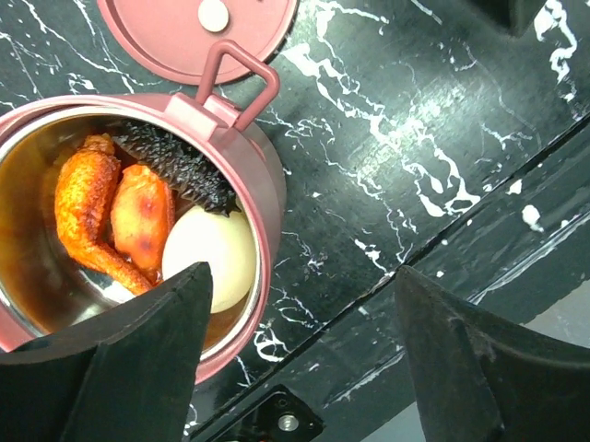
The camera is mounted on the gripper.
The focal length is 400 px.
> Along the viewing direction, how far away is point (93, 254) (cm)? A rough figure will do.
~22 centimetres.
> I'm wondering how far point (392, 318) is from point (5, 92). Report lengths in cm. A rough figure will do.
~37 centimetres.
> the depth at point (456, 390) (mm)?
~89 millimetres.
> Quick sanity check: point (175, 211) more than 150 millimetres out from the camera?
Yes.
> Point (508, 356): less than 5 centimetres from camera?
No.
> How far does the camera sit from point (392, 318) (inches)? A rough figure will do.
~15 inches.
